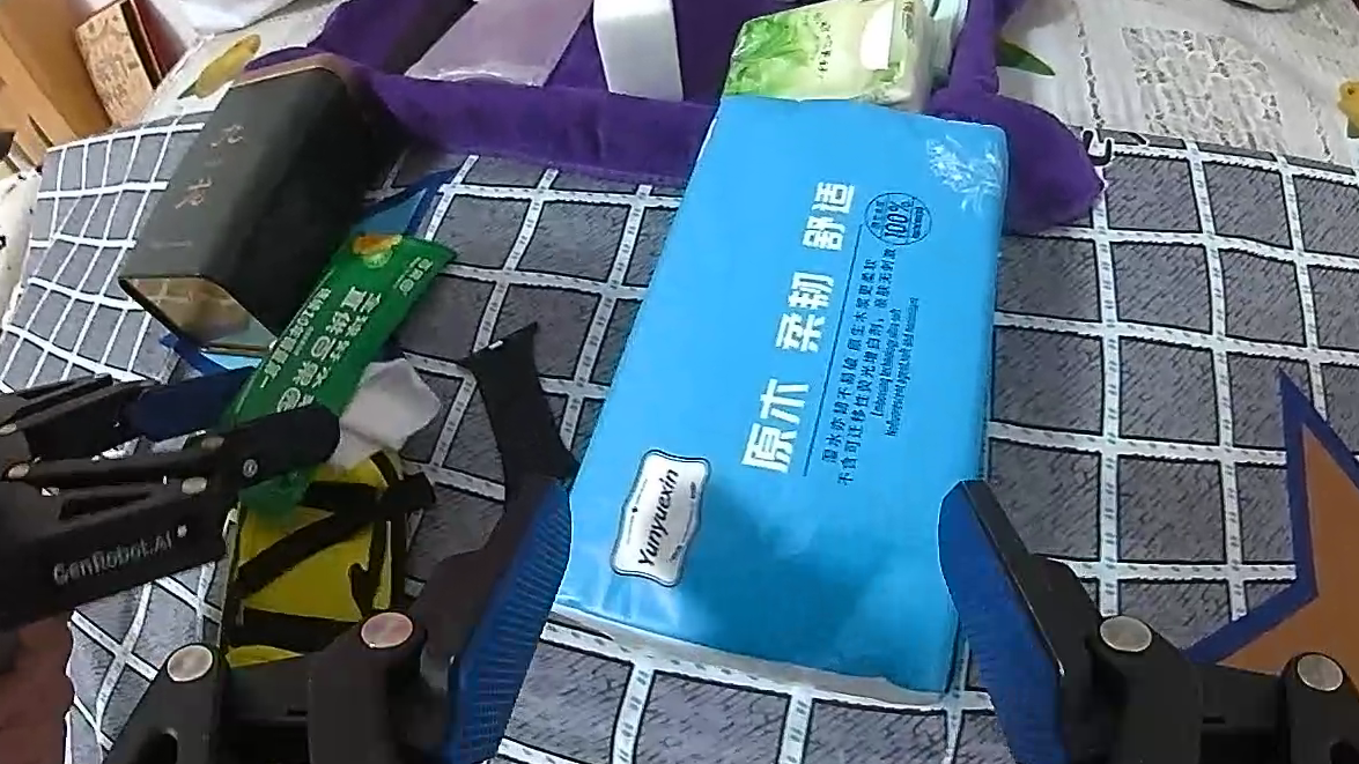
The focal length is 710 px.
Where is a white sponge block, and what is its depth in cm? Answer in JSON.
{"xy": [637, 8], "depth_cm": 24.9}
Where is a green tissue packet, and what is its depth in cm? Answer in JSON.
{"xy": [832, 54], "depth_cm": 23.7}
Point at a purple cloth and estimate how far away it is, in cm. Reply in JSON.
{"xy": [531, 101], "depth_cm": 25.4}
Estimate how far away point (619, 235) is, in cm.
25.9
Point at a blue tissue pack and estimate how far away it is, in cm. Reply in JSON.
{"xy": [809, 378], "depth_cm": 15.3}
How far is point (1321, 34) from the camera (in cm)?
30.1
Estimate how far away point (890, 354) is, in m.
0.15
